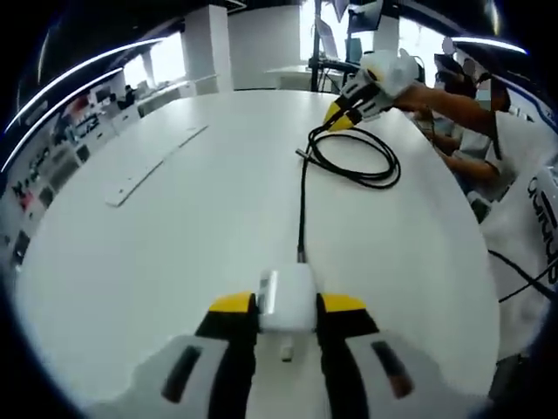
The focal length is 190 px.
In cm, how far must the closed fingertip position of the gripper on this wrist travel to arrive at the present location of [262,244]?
5.2

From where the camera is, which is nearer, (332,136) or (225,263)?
(225,263)

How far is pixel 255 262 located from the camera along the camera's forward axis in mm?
159

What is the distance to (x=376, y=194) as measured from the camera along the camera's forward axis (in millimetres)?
216

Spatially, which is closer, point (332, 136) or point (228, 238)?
point (228, 238)

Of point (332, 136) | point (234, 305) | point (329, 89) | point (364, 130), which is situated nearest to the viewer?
point (234, 305)

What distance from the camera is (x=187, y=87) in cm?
214.4

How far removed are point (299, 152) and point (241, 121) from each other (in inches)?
8.43

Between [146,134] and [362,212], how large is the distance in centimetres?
62.6

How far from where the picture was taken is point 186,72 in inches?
135.30

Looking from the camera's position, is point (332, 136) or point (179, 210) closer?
point (179, 210)

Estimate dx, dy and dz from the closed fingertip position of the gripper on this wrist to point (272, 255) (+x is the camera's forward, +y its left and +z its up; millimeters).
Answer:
(39, 7, 8)

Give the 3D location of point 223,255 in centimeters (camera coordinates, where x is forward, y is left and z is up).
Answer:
(16.3, 5.6, -4.4)

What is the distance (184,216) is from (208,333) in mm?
165

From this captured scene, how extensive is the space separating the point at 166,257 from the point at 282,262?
0.395ft

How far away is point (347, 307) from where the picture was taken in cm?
8.4

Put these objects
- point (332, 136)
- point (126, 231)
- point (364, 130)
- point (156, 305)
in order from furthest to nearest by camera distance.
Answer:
point (364, 130) > point (332, 136) > point (126, 231) > point (156, 305)

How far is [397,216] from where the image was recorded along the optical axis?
19.0 centimetres

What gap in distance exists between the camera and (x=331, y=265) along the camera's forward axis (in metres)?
0.154

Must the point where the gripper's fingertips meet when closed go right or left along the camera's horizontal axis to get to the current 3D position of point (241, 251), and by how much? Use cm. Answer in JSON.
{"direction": "left", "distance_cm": 3.7}

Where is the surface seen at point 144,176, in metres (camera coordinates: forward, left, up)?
(0.262, 0.254, 0.058)

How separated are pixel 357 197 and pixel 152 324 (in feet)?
0.856

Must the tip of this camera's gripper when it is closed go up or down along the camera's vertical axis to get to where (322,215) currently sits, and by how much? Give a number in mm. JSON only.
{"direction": "up", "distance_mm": 44}

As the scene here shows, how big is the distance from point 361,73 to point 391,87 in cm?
8.1

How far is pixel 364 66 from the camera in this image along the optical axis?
19.3 centimetres

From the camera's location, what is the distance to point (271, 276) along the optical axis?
0.334ft

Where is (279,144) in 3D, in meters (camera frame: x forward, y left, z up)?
(0.304, 0.007, 0.111)
